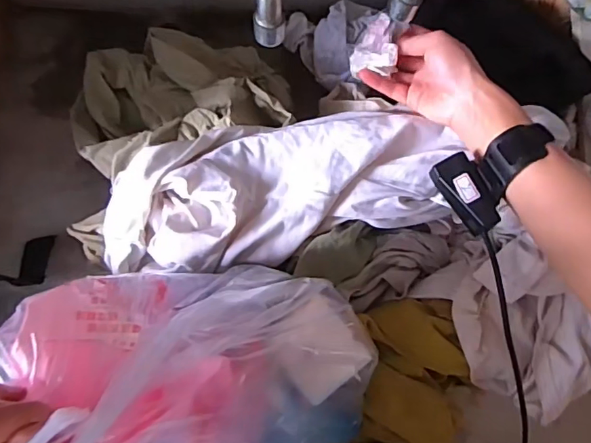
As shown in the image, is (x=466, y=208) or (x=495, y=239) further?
(x=495, y=239)

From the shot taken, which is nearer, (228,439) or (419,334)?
(228,439)

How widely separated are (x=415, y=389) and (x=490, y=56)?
0.367 meters

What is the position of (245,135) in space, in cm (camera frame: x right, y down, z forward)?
(-5.1, -8.8, 51.1)

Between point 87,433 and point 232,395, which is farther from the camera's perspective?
point 232,395

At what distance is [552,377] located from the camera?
427 mm

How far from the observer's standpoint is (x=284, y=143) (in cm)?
49.0

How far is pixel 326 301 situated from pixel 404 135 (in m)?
0.188

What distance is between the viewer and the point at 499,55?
534 mm

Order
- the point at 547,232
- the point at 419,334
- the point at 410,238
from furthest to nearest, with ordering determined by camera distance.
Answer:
1. the point at 410,238
2. the point at 419,334
3. the point at 547,232

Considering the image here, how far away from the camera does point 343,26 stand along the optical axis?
627 mm

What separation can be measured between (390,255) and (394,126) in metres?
0.127

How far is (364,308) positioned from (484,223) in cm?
14.6

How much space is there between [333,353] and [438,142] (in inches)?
9.37

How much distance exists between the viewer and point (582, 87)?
48.9 cm

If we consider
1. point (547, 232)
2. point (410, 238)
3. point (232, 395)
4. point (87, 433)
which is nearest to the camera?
point (87, 433)

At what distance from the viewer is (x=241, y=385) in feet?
1.105

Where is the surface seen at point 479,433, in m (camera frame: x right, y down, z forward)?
(0.187, 0.215, 0.489)

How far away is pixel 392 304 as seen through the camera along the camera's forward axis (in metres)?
0.481

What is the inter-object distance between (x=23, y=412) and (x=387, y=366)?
0.310 meters

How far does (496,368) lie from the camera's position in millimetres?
448

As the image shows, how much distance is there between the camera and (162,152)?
48.5 cm

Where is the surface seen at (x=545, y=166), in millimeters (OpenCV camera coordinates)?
(197, -43, 376)
